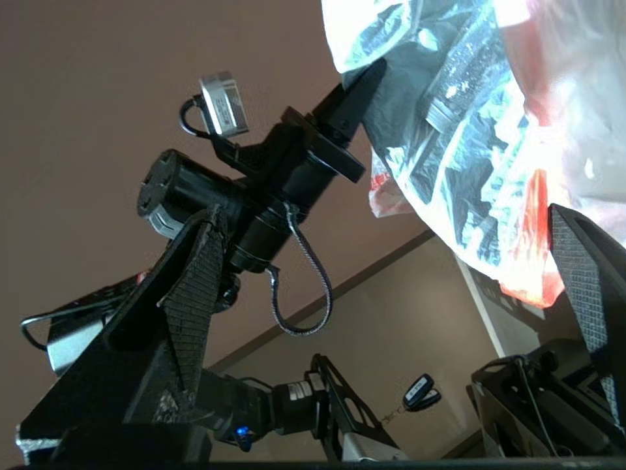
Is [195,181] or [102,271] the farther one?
[102,271]

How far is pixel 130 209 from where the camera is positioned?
33.84 inches

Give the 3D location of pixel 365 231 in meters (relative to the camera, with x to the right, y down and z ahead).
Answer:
(0.132, -0.009, 1.031)

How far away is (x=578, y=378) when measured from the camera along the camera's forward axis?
21.35 inches

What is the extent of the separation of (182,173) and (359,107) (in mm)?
154

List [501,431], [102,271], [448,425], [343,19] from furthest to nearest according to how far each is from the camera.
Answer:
[448,425]
[102,271]
[501,431]
[343,19]

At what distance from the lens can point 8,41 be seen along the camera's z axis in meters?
0.805

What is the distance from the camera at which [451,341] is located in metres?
1.122

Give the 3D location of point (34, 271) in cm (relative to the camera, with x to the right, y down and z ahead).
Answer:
(-50.0, 6.6, 80.9)

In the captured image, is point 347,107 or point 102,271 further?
point 102,271

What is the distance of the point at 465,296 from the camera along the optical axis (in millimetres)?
1113

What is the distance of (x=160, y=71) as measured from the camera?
0.874 meters

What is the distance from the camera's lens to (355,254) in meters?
1.030

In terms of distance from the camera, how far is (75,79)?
83.9 cm

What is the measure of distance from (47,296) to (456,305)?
92.4 cm

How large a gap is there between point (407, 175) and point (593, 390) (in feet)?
1.413

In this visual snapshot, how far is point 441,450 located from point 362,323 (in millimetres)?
504
